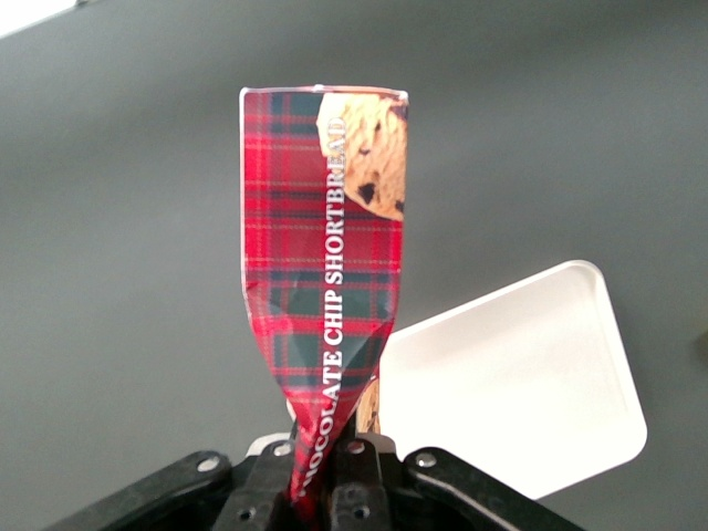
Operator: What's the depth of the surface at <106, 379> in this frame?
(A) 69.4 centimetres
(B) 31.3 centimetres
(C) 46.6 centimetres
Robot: C
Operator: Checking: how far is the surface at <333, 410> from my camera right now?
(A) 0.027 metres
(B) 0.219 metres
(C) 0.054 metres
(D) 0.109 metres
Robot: D
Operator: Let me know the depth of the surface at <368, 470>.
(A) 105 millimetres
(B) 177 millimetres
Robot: A
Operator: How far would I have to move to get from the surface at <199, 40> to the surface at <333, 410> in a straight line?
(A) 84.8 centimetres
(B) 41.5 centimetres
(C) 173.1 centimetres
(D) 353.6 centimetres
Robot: B
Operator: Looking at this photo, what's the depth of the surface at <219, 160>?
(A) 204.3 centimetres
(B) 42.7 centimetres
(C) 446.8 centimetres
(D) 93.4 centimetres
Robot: B
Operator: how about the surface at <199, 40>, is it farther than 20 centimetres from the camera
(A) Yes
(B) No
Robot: A
